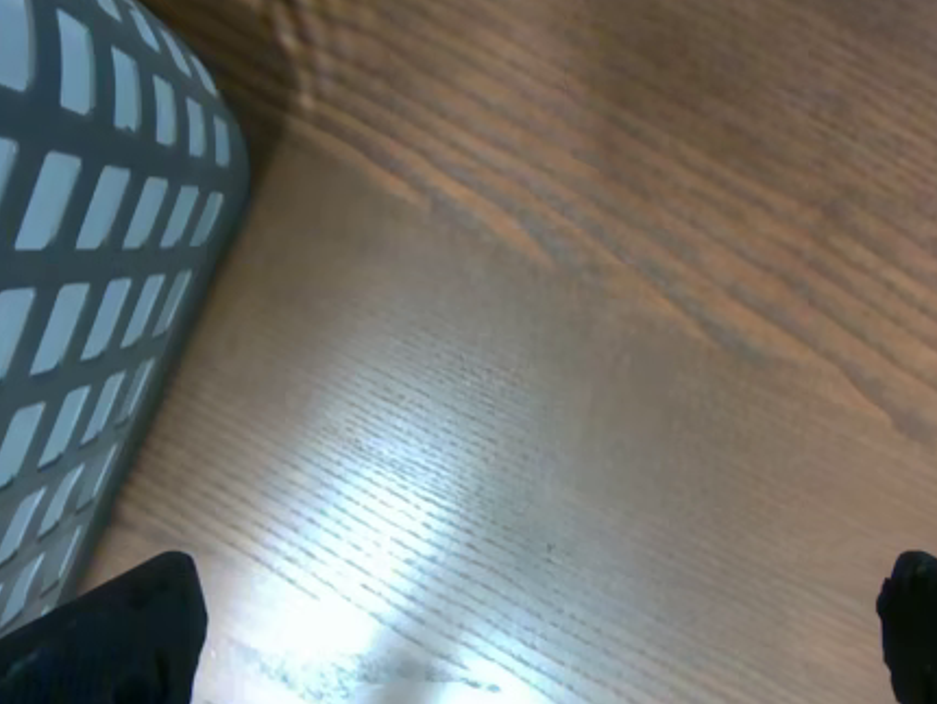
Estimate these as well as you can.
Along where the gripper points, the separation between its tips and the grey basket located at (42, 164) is 0.084 m.
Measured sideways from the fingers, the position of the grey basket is 0.108 m left.
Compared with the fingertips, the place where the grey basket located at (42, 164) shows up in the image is higher.
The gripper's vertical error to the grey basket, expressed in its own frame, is 0.040 m up.
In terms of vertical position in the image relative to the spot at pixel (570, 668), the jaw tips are further up.
